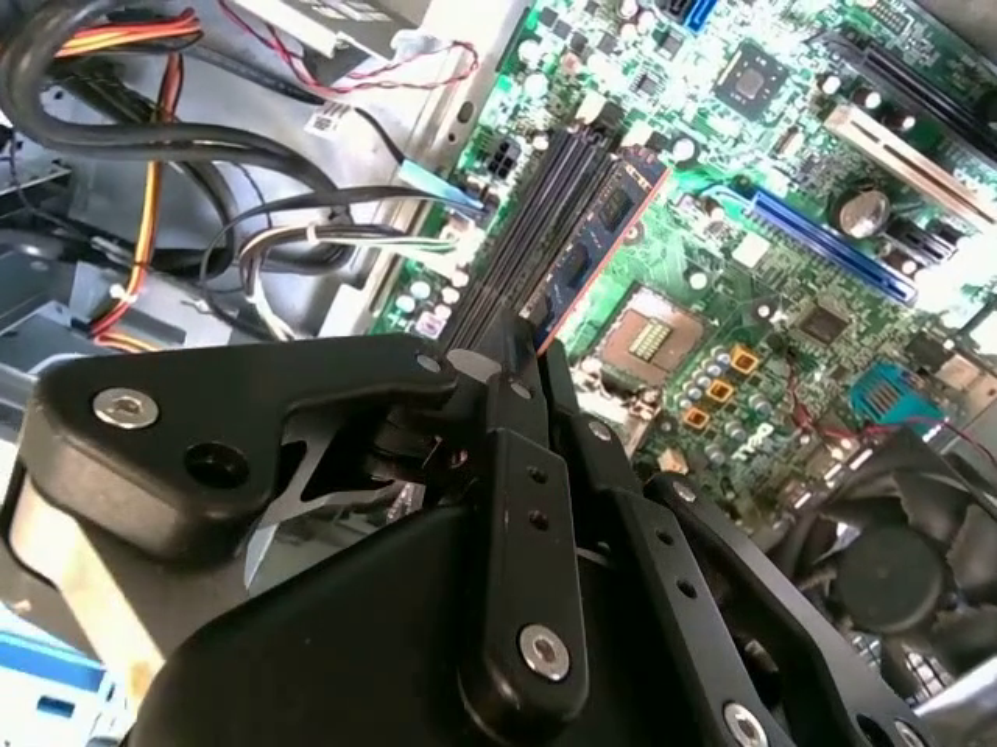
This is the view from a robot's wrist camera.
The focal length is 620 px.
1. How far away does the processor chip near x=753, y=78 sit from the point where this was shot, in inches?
9.3 in.
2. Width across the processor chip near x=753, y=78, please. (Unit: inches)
0.9 in.
